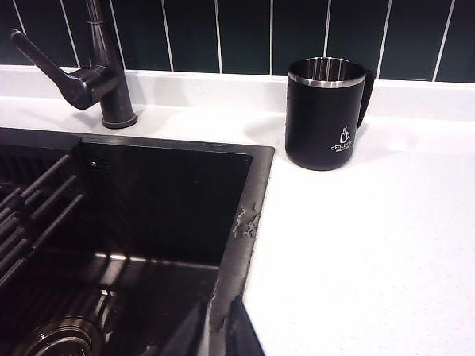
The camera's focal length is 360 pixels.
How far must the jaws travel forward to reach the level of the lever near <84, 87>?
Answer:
~357 mm
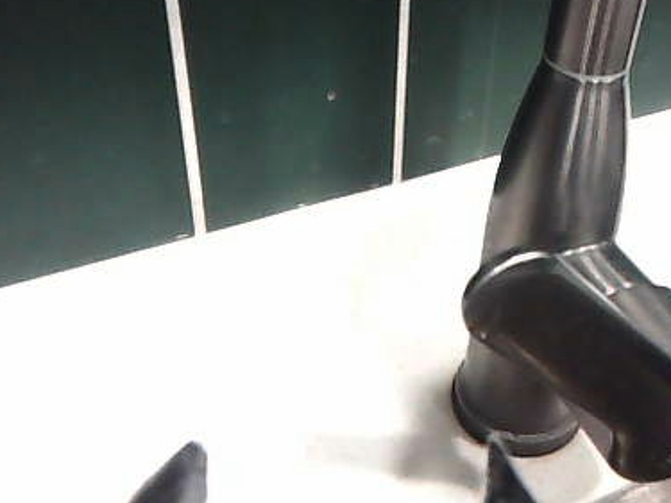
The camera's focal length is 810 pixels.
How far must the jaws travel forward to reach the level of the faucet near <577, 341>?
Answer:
~64 mm
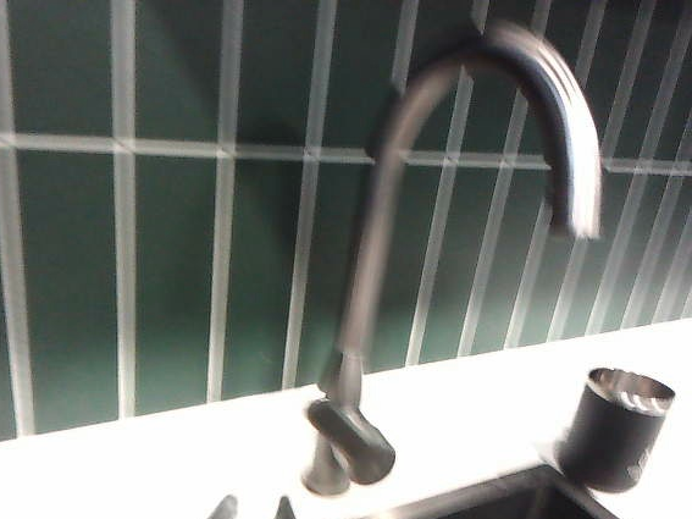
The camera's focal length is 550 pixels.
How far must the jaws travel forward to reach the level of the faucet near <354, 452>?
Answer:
~246 mm
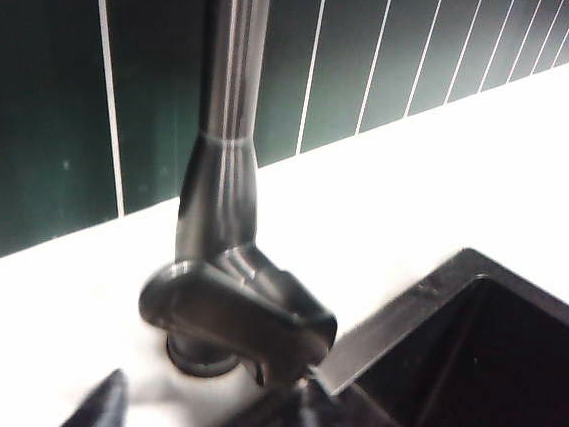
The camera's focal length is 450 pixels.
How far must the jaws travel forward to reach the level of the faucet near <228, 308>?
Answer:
~45 mm
